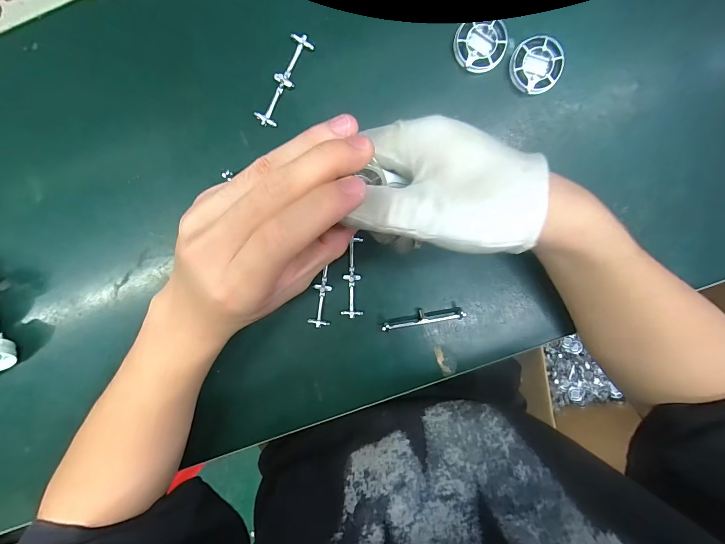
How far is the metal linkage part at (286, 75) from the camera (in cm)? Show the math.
Edge pixels: (305, 34), (262, 125)
True size ≈ 7.9 cm
Apparent size = √((305 - 262)² + (125 - 34)²) = 101 px
Focal length ≈ 330 px
Depth = focal length · true size / apparent size = 330 · 7.9 / 101 = 25.8 cm
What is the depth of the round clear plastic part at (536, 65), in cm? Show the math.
Edge pixels: (537, 35), (537, 95)
True size ≈ 4.6 cm
Apparent size = 95 - 35 = 60 px
Depth = focal length · true size / apparent size = 330 · 4.6 / 60 = 25.3 cm
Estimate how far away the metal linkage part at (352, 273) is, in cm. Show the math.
Edge pixels: (352, 237), (352, 319)
True size ≈ 7.0 cm
Apparent size = 319 - 237 = 82 px
Depth = focal length · true size / apparent size = 330 · 7.0 / 82 = 28.2 cm
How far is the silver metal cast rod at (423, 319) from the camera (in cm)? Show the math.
Edge pixels: (381, 325), (464, 311)
True size ≈ 7.4 cm
Apparent size = √((464 - 381)² + (325 - 311)²) = 84 px
Depth = focal length · true size / apparent size = 330 · 7.4 / 84 = 29.1 cm
